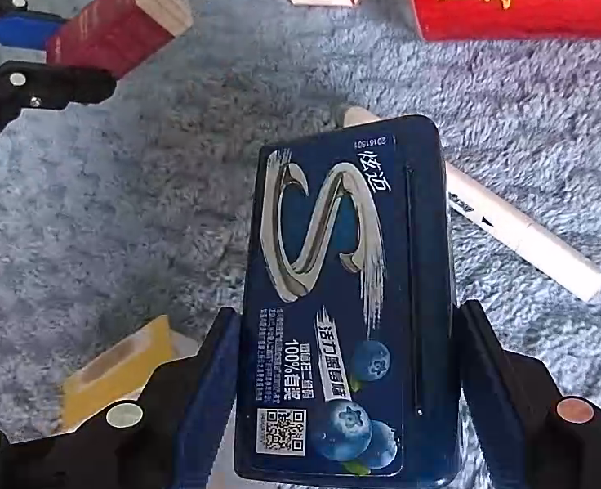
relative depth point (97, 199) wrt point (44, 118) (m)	-0.058
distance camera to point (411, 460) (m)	0.093
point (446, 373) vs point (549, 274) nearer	point (446, 373)
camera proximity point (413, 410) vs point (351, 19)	point (413, 410)
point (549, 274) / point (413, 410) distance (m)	0.072
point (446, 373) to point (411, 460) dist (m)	0.020
